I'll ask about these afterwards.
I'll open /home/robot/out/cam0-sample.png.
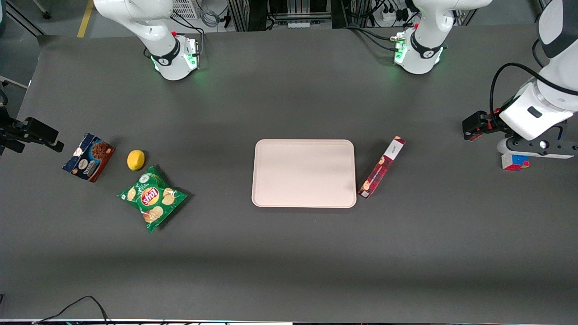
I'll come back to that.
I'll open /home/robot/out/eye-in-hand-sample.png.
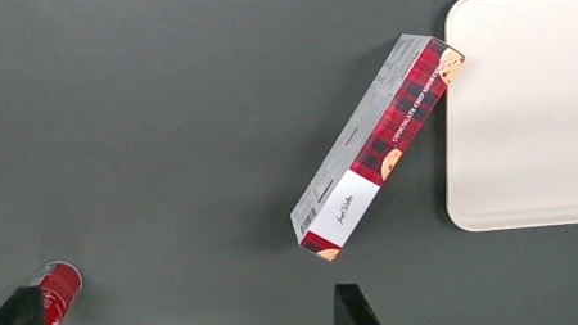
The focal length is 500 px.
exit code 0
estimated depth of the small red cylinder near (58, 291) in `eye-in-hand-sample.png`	54.5 cm
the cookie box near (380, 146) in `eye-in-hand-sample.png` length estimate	23.4 cm
